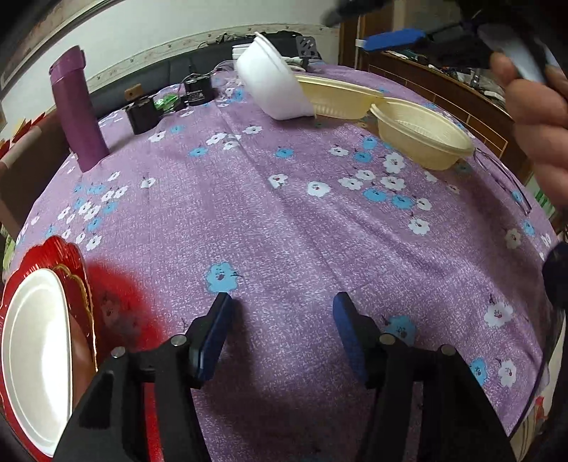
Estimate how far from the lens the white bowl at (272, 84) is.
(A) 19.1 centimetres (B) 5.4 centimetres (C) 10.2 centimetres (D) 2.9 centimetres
(A)
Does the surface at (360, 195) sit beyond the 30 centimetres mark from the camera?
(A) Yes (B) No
(B)
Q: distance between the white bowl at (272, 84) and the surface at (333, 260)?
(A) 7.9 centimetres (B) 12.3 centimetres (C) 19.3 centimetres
(C)
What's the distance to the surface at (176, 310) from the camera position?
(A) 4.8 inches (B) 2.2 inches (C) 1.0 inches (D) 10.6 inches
(A)
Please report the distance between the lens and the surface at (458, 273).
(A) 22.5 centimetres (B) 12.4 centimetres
(B)
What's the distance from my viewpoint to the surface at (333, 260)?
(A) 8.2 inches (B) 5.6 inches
(B)
